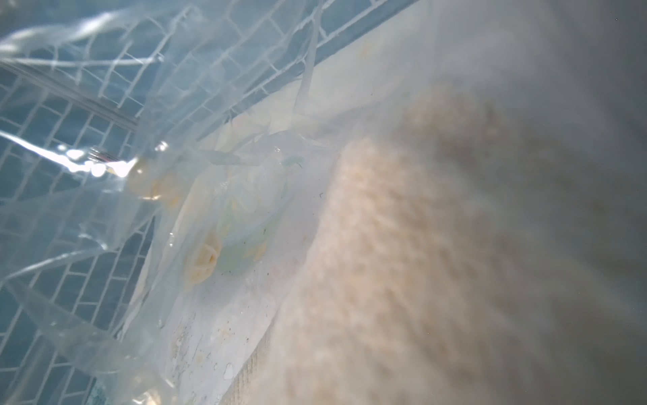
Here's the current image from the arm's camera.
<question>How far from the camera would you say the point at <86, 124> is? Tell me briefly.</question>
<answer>Around 59.5 centimeters.</answer>
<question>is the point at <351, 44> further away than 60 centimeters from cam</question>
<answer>No</answer>
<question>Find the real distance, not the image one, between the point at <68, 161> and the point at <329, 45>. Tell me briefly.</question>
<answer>~69.7 centimeters</answer>
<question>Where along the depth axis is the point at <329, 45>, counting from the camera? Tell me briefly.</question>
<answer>The depth is 40.1 centimeters.</answer>
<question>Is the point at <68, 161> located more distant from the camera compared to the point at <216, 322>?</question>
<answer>Yes</answer>
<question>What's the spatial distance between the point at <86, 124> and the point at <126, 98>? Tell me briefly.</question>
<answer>About 11.8 centimeters.</answer>
